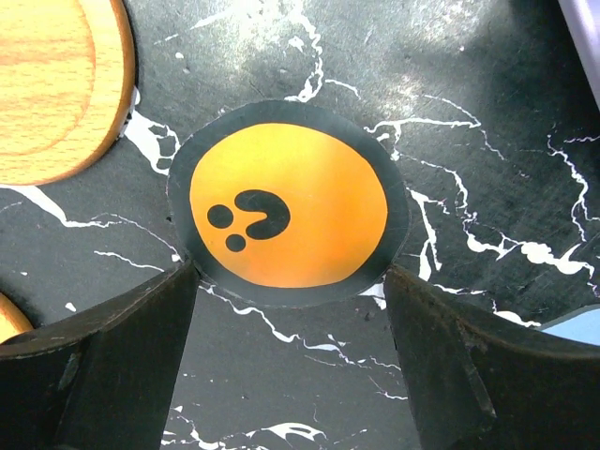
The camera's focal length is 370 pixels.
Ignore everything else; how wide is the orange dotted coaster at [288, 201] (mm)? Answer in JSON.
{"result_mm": 87}

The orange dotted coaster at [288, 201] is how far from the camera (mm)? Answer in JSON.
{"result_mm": 135}

